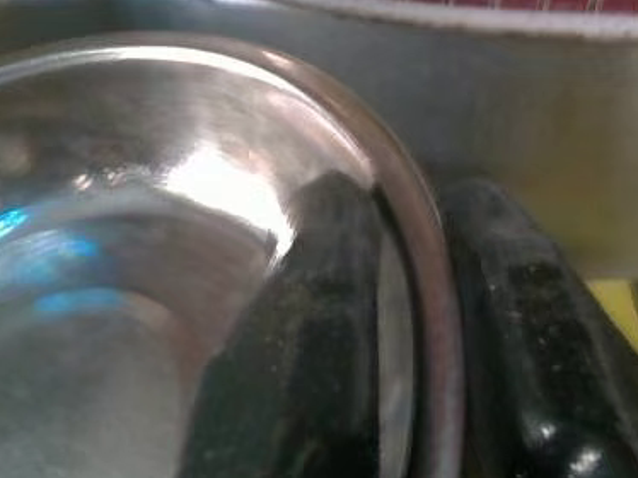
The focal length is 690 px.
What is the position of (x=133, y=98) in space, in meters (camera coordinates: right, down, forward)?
(-0.042, -0.032, 0.157)

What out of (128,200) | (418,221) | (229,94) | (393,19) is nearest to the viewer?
(418,221)

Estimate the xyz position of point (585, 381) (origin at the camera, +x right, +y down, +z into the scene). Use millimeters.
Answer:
(24, 12, 61)

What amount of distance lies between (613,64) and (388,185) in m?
0.180

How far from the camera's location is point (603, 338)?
0.064m

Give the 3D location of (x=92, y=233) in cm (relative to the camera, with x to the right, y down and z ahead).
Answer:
(-5.3, -0.2, 16.7)

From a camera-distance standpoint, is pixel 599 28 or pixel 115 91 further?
pixel 599 28

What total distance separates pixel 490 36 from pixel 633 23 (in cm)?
5.3

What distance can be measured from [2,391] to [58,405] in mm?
15

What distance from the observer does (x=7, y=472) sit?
0.133m

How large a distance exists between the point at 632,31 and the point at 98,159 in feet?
0.598

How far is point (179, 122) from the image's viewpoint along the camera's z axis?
0.156m

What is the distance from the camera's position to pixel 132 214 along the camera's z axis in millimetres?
166

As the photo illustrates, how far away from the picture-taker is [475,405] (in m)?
0.073

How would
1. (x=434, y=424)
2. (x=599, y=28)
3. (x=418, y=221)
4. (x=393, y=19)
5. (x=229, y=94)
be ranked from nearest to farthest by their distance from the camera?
(x=434, y=424)
(x=418, y=221)
(x=229, y=94)
(x=599, y=28)
(x=393, y=19)

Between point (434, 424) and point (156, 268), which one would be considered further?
point (156, 268)

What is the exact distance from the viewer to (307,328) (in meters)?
0.065

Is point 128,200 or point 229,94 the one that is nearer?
point 229,94

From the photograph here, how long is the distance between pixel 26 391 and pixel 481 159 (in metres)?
0.207

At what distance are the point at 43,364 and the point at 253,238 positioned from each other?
0.050m

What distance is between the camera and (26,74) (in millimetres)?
157

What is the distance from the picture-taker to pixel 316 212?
8.5 cm

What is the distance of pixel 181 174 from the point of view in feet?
0.530
